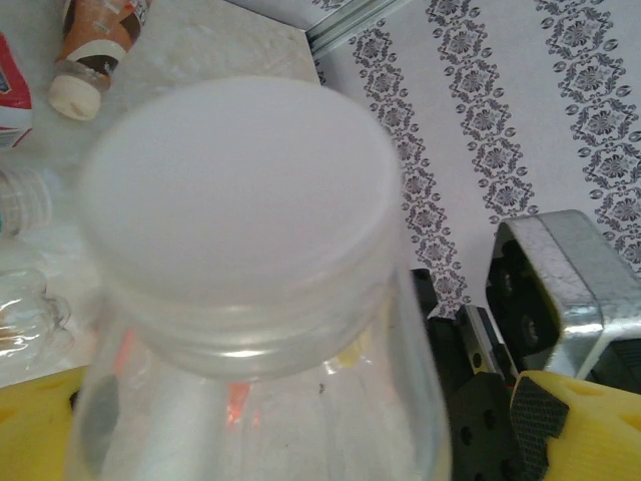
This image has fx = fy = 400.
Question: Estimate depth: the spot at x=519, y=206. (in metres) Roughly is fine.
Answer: 0.58 metres or so.

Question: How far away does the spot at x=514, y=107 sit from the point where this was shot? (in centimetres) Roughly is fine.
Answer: Its depth is about 56 centimetres.

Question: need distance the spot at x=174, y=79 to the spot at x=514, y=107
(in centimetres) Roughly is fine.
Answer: 46 centimetres

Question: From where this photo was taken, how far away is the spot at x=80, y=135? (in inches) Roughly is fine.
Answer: The camera is 12 inches from the spot at x=80, y=135.

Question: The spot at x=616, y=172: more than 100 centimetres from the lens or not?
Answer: no

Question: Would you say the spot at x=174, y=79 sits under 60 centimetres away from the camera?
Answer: yes

